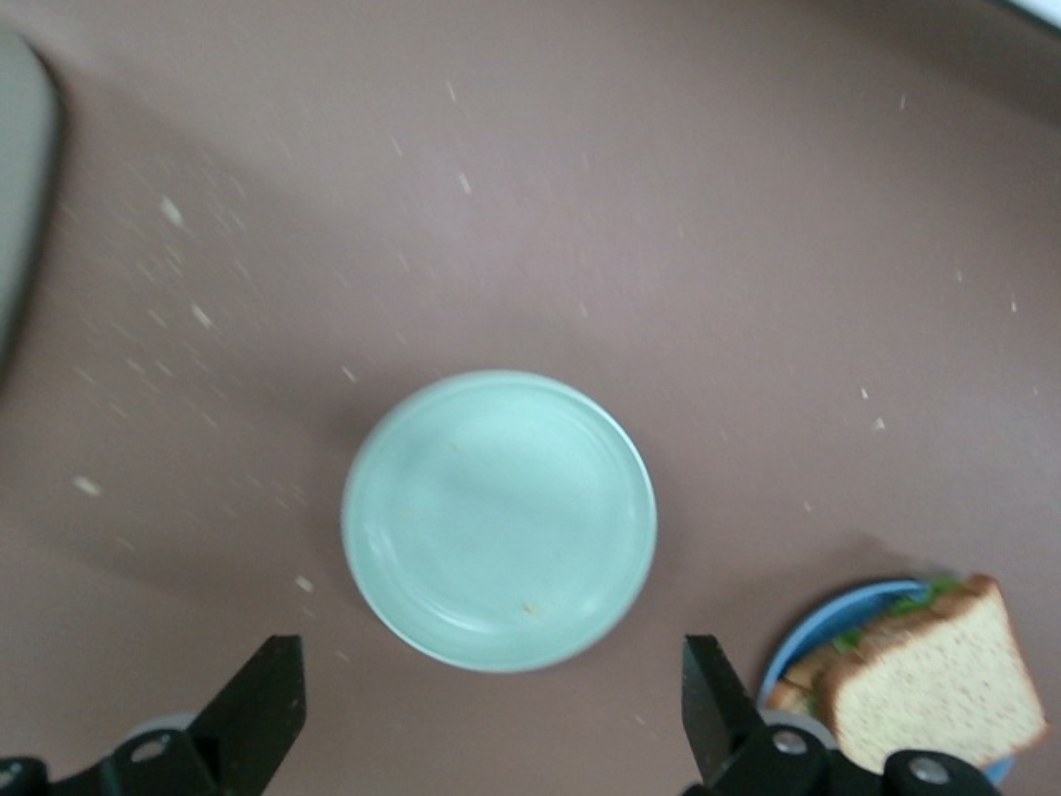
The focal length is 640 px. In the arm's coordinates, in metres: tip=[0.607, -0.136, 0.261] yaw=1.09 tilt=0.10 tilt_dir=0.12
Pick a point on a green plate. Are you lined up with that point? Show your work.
Green plate: pixel (498, 519)
Going straight down, the gripper lands at: (496, 430)
Gap right in the picture ≈ -0.001 m
Gap up in the picture ≈ -0.061 m
Picture right, in the arm's axes = (cos(yaw), sin(yaw)) = (cos(1.09), sin(1.09)) = (0.462, 0.887)
Picture up, in the arm's axes = (-sin(yaw), cos(yaw)) = (-0.887, 0.462)
Move = gap right * picture right + gap up * picture up = -0.001 * (0.462, 0.887) + (-0.061) * (-0.887, 0.462) = (0.054, -0.029) m
New position = tip + move = (0.607, -0.136) + (0.054, -0.029) = (0.661, -0.165) m
Length of the move = sqrt(0.054^2 + (-0.029)^2) = 0.061 m
Lined up (within 0.02 m)? 0.061 >= 0.02, so no
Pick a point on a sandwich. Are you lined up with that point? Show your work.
Sandwich: pixel (927, 689)
Going straight down, the gripper lands at: (496, 430)
Gap right in the picture ≈ 0.261 m
Gap up in the picture ≈ -0.156 m
Picture right, in the arm's axes = (cos(yaw), sin(yaw)) = (cos(1.09), sin(1.09)) = (0.462, 0.887)
Picture up, in the arm's axes = (-sin(yaw), cos(yaw)) = (-0.887, 0.462)
Move = gap right * picture right + gap up * picture up = 0.261 * (0.462, 0.887) + (-0.156) * (-0.887, 0.462) = (0.259, 0.159) m
New position = tip + move = (0.607, -0.136) + (0.259, 0.159) = (0.866, 0.023) m
Length of the move = sqrt(0.259^2 + 0.159^2) = 0.304 m
Lined up (within 0.02 m)? 0.304 >= 0.02, so no
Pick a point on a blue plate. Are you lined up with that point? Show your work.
Blue plate: pixel (823, 621)
Going straight down, the gripper lands at: (496, 430)
Gap right in the picture ≈ 0.225 m
Gap up in the picture ≈ -0.141 m
Picture right, in the arm's axes = (cos(yaw), sin(yaw)) = (cos(1.09), sin(1.09)) = (0.462, 0.887)
Picture up, in the arm's axes = (-sin(yaw), cos(yaw)) = (-0.887, 0.462)
Move = gap right * picture right + gap up * picture up = 0.225 * (0.462, 0.887) + (-0.141) * (-0.887, 0.462) = (0.229, 0.134) m
New position = tip + move = (0.607, -0.136) + (0.229, 0.134) = (0.836, -0.002) m
Length of the move = sqrt(0.229^2 + 0.134^2) = 0.265 m
Lined up (within 0.02 m)? 0.265 >= 0.02, so no
